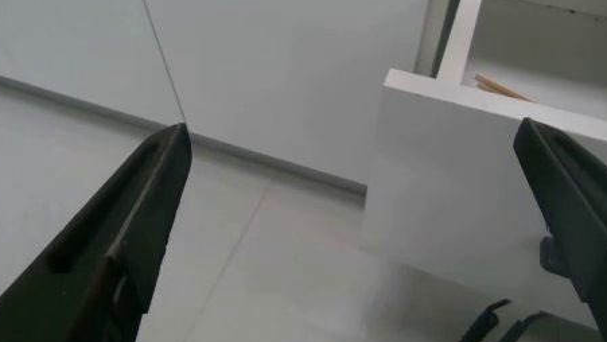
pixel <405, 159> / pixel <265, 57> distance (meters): 0.364
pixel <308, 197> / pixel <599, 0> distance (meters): 0.555
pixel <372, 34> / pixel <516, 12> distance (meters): 0.239
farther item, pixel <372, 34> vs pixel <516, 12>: pixel <516, 12>
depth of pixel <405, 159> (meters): 0.289
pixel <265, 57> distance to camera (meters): 0.600
